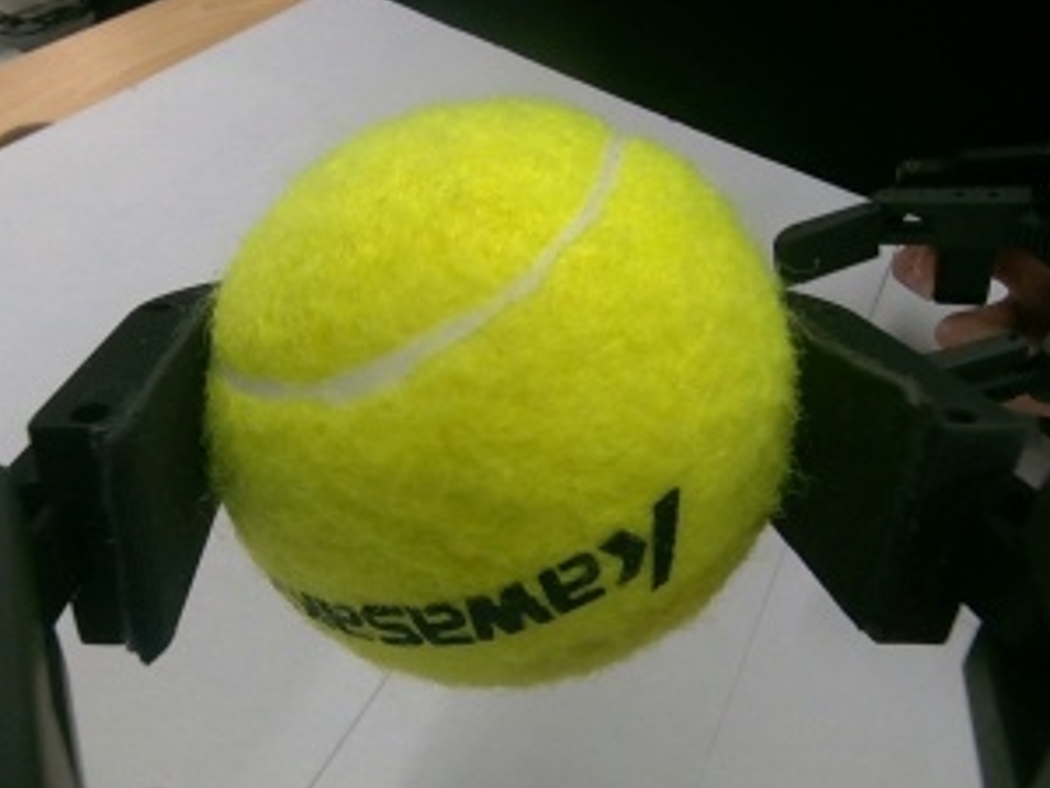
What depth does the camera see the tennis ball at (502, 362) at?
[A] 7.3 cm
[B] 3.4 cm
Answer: [A]
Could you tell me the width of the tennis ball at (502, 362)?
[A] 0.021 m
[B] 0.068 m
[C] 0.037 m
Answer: [B]
